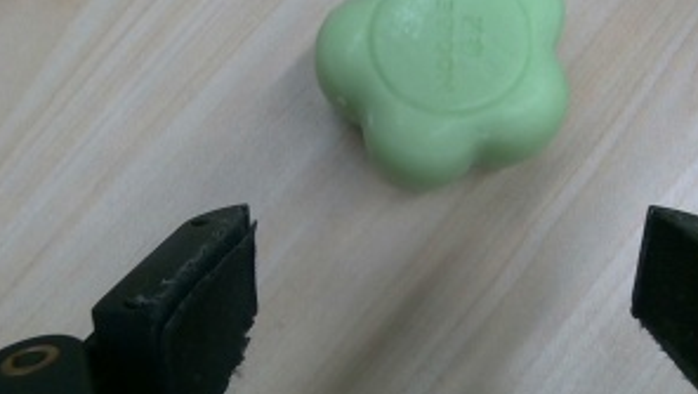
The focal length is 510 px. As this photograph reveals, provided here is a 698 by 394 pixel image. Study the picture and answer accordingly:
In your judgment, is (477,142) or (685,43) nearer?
(477,142)

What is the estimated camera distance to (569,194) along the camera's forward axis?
0.145m

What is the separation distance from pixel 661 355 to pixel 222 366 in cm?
12.2

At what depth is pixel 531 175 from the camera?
14.7 centimetres

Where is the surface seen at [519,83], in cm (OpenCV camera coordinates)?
(4.0, -2.6, 11.6)

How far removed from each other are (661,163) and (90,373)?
0.491ft

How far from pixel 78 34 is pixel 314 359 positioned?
0.124 m

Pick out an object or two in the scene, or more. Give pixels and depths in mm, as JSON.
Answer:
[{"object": "soap", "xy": [444, 57], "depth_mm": 118}]

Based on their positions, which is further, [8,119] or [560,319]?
[8,119]

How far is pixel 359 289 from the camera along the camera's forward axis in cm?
14.7

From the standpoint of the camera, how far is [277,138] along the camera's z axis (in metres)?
0.157

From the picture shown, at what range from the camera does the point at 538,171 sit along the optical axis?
0.481 ft

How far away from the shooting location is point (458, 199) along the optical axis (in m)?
0.148

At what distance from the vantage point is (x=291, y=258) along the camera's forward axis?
0.151 metres

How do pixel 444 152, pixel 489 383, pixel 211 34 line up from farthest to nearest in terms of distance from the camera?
pixel 211 34
pixel 489 383
pixel 444 152

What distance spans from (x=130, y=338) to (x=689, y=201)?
0.486 feet

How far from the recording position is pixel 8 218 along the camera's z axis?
16.2 cm

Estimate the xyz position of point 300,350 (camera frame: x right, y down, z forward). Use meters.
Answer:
(-0.013, 0.044, 0.147)
